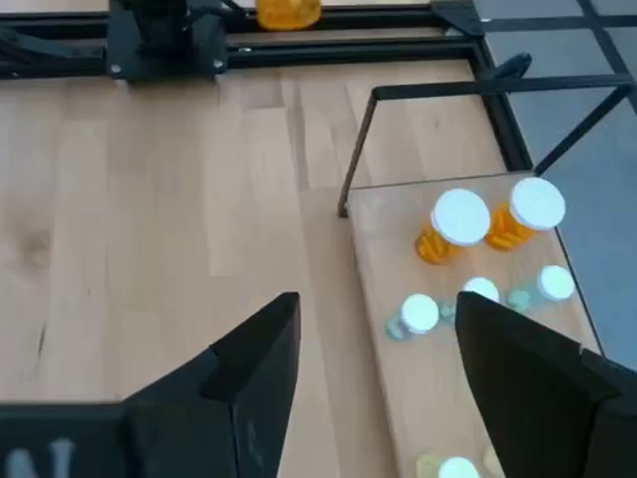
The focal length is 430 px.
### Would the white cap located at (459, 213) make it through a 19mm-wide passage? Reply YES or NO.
NO

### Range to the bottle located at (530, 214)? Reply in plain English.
It's roughly 341mm from the lens.

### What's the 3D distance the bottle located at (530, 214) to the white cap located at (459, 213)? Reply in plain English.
approx 60mm

